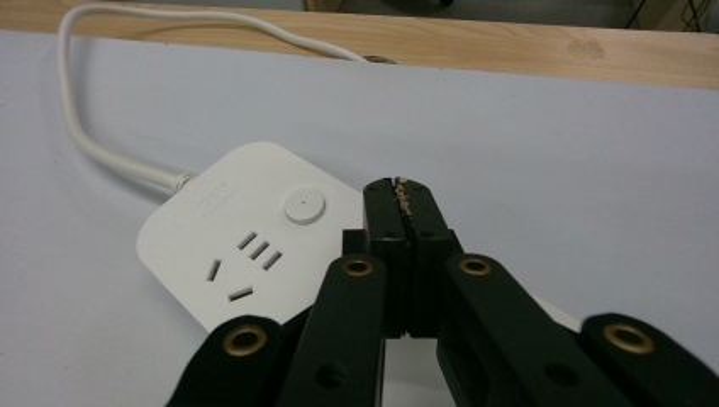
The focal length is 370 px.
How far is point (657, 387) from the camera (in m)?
0.049
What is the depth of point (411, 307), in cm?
8.2
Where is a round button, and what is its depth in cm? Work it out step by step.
Pixel: (302, 204)
Edges: (285, 206), (324, 206)
Size in pixels = 324 - 285 = 39 px
Physical size ≈ 1.4 cm
Depth = focal length × physical size / size in pixels = 370 × 1.4 / 39 = 13.3 cm
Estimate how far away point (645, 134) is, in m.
0.184
